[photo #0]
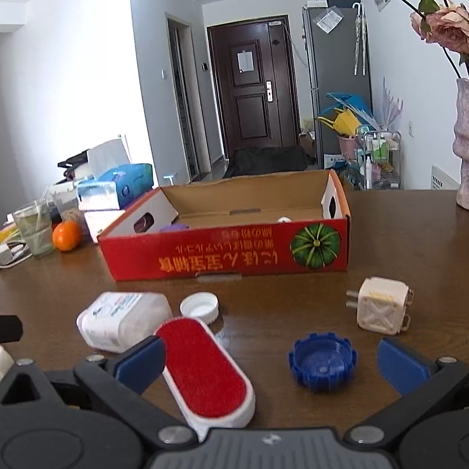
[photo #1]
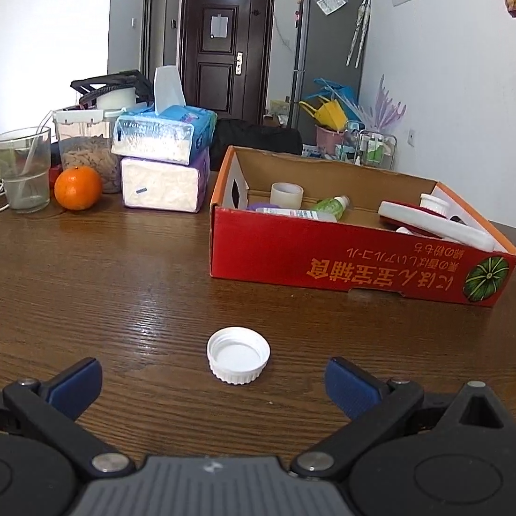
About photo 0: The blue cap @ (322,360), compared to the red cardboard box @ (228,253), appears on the right side in the image.
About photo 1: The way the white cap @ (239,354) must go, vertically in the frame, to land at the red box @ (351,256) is up.
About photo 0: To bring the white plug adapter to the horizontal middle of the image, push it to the left.
